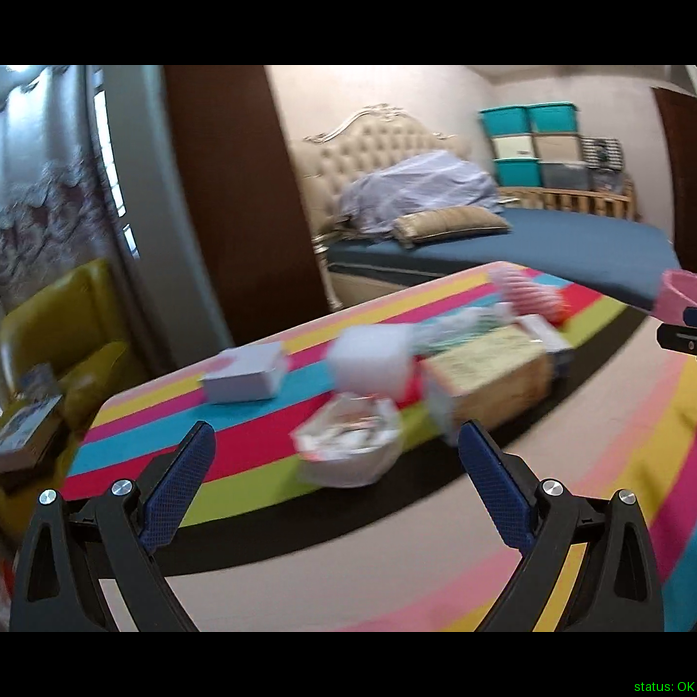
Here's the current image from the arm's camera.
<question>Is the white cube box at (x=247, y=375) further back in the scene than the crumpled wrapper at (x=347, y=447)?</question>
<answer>yes</answer>
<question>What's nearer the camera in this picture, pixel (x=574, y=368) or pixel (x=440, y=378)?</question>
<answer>pixel (x=440, y=378)</answer>
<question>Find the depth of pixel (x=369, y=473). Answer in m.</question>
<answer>0.190 metres</answer>
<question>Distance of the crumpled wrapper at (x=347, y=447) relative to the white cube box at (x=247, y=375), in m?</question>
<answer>0.162 metres</answer>
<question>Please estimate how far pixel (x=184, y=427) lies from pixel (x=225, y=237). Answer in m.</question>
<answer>0.458 metres</answer>
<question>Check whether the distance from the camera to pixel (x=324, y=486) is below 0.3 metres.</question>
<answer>yes</answer>
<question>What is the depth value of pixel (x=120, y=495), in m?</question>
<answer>0.059 metres</answer>
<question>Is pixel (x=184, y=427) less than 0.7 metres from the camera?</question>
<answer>yes</answer>
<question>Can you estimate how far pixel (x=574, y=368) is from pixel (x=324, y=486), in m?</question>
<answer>0.256 metres</answer>
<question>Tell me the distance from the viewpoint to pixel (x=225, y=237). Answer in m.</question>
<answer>0.598 metres</answer>
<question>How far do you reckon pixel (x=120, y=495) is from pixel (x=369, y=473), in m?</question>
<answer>0.158 metres</answer>
